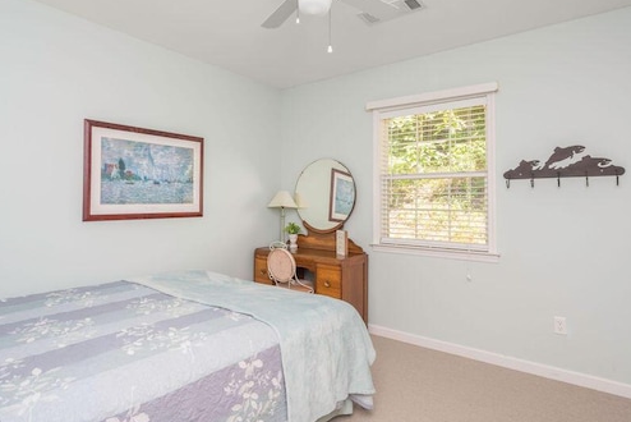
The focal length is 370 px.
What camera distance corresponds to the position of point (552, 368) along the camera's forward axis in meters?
2.91

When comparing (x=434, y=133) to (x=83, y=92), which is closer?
(x=83, y=92)

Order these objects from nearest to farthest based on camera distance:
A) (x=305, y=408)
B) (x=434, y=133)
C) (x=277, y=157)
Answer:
1. (x=305, y=408)
2. (x=434, y=133)
3. (x=277, y=157)

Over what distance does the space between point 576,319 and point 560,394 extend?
1.76ft

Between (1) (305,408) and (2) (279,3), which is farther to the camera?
(2) (279,3)

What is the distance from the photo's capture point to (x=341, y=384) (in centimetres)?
215

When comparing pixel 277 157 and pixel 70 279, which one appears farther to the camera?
pixel 277 157

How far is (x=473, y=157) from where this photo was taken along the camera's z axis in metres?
3.23

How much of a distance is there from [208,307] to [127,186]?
138 cm

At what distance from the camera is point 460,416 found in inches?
93.5

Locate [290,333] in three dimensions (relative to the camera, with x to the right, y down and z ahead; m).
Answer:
(-0.13, 0.61, 1.89)

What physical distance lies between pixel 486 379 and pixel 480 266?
2.75ft

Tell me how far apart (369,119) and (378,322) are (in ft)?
6.54

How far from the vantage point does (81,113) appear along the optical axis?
2.59 meters

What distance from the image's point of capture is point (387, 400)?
2.52 metres

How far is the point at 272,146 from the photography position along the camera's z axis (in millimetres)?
4292

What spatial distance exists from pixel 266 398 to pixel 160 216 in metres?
1.93

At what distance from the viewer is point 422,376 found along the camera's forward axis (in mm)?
2876

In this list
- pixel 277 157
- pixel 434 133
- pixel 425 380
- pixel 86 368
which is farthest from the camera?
pixel 277 157

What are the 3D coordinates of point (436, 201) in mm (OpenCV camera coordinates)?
(1069, -92, 3415)

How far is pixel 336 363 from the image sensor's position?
212 centimetres

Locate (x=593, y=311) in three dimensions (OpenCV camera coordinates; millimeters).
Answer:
(1933, 694, 2784)

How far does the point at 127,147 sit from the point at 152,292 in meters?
1.19
